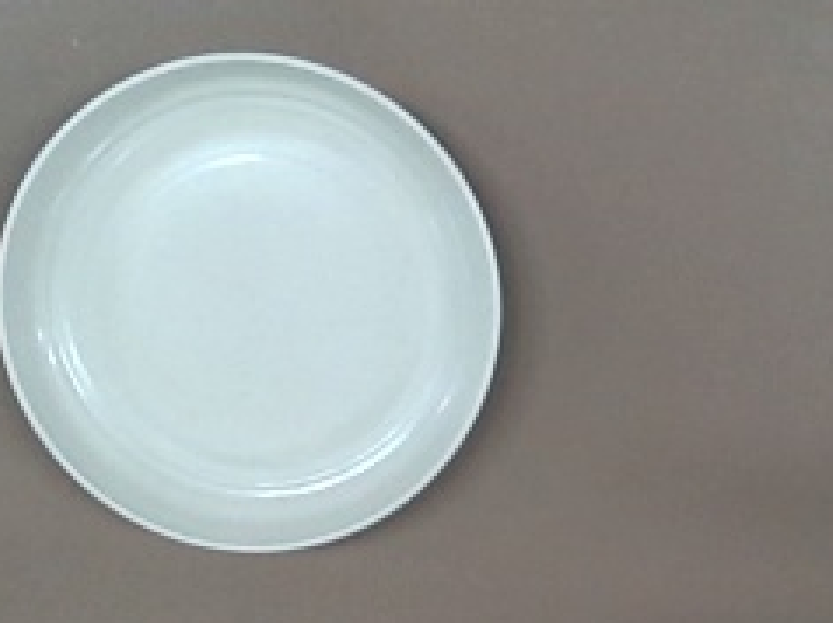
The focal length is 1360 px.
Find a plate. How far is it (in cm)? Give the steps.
Pixel: (250, 285)
Edge pixels: (248, 54), (248, 547)
Size in pixels = 547 - 54 = 493 px
Actual size ≈ 19.9 cm
Depth = focal length × actual size / size in pixels = 1360 × 19.9 / 493 = 54.9 cm
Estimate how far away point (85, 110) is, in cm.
51.7
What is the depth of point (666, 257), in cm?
55.7
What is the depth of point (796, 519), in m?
0.579
